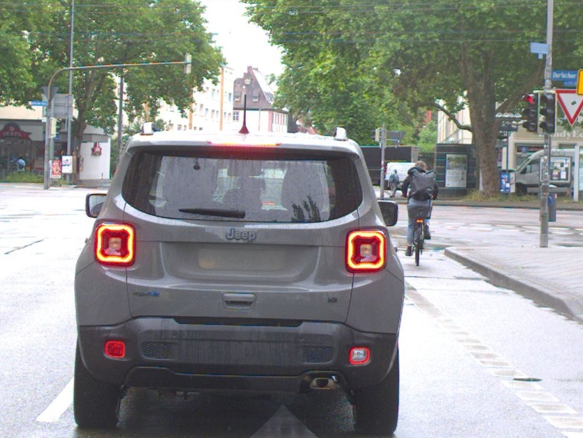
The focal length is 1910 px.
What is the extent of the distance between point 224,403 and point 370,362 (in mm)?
839

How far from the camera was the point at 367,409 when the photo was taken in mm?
10342

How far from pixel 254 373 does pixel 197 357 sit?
11.8 inches

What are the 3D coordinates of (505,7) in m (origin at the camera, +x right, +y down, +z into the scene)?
(8.83, -8.65, 78.74)

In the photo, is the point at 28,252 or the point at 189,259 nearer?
the point at 189,259

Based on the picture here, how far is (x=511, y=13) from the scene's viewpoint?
79.0 m

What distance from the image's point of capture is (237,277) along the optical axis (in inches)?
389

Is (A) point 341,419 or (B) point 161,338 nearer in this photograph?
(B) point 161,338

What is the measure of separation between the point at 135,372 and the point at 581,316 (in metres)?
11.5

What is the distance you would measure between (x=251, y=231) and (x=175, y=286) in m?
0.48

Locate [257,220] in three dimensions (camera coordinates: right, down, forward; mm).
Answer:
(-178, 9, 9881)

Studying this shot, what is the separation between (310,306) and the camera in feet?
32.3

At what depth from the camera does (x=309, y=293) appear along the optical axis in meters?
9.87

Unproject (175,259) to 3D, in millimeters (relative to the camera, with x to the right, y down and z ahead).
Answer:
(-598, 208, 9888)

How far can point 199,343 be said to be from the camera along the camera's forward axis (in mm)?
9794

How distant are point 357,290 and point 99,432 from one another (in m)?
1.56

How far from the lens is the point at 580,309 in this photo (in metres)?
21.1

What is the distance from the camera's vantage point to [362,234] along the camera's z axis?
9963mm

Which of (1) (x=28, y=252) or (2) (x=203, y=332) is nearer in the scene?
(2) (x=203, y=332)

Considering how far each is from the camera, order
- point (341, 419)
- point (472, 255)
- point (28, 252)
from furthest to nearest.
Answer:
1. point (472, 255)
2. point (28, 252)
3. point (341, 419)

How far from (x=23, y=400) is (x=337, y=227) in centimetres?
308

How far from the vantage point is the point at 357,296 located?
991 cm

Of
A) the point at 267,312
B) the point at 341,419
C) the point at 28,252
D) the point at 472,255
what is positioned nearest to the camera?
the point at 267,312
